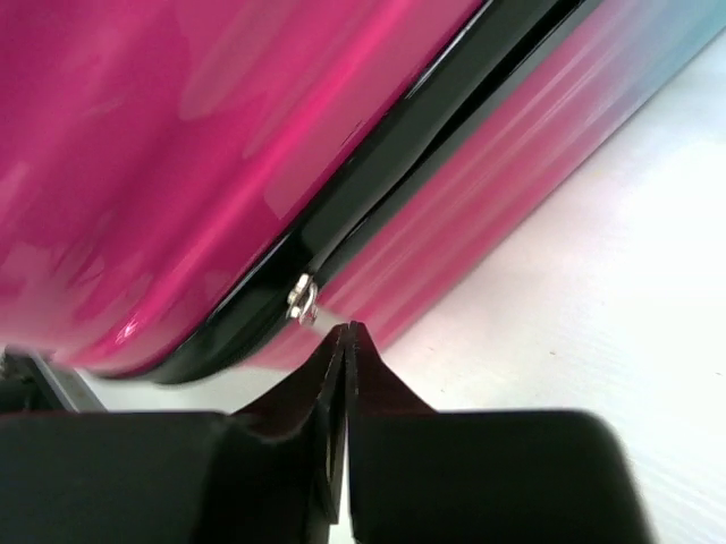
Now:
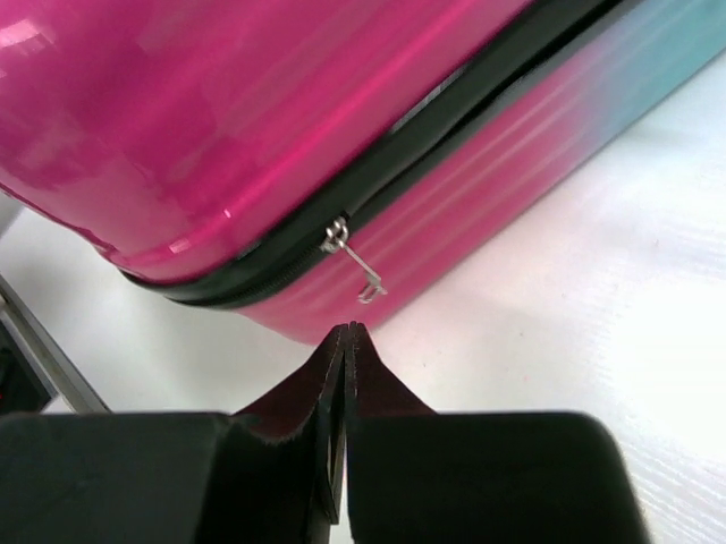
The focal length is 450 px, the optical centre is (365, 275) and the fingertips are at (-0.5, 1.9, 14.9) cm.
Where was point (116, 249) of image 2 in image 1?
[60, 353]
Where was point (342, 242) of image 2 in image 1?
[308, 303]
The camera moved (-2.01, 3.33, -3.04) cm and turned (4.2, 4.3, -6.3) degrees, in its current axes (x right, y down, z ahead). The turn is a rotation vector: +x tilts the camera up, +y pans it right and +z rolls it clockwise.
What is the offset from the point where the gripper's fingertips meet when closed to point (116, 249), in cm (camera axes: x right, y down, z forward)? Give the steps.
In image 1: (60, 353)
Lens distortion: small
Without the rotation = (60, 353) rotated by (-4.2, -4.3, 6.3) degrees = (-6, 354)
Shift in x = -6 − 116 = -122 px
Pixels from centre = -6 − 365 = -371 px
Depth = (focal length × move right − pixels from centre × move ahead) / shift = (450 × (-2.01) − (-371) × (-3.04)) / (-122) = (-904.5 − 1127.84) / (-122) = -2032.34 / (-122) = 16.7 cm
Right of the camera = (x − centre x) × depth / focal length = (116 − 365) × 16.7 / 450 = -9.2 cm
Down from the camera = (y − centre y) × depth / focal length = (249 − 275) × 16.7 / 450 = -1.0 cm
From the fingertips = (right, down, depth) − fingertips = (-9.2, -1.0, 16.7) − (-0.5, 1.9, 14.9) = (-8.7, -2.9, 1.8) cm
Would closing now pinch that exact spot? no
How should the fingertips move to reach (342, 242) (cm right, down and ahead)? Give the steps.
In image 1: (308, 303)
Lens distortion: small
Without the rotation = (308, 303) rotated by (-4.2, -4.3, 6.3) degrees = (268, 328)
Shift in y = 328 − 242 = 86 px
Pixels from centre = 328 − 275 = 53 px
Depth = (focal length × move down − pixels from centre × move ahead) / shift = (450 × 3.33 − 53 × (-3.04)) / 86 = (1498.5 − (-161.12)) / 86 = 1659.62 / 86 = 19.3 cm
Right of the camera = (x − centre x) × depth / focal length = (342 − 365) × 19.3 / 450 = -1.0 cm
Down from the camera = (y − centre y) × depth / focal length = (242 − 275) × 19.3 / 450 = -1.4 cm
From the fingertips = (right, down, depth) − fingertips = (-1.0, -1.4, 19.3) − (-0.5, 1.9, 14.9) = (-0.5, -3.3, 4.4) cm
Would closing now pinch that exact spot? no
